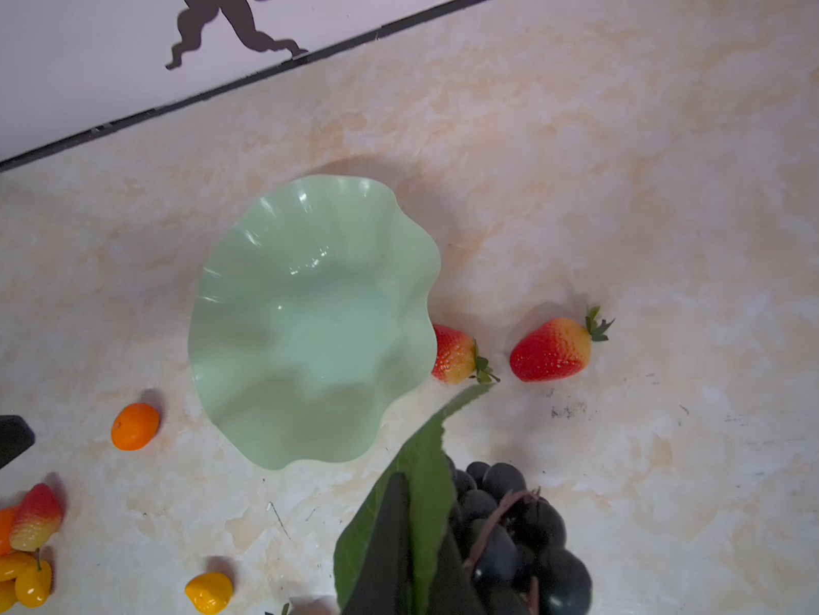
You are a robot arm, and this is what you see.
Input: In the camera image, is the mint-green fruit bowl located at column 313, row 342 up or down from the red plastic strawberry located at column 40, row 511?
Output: up
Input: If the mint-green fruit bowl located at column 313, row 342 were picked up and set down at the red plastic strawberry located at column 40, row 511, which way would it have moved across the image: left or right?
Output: left
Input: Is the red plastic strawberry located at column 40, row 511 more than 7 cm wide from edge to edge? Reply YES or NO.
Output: NO
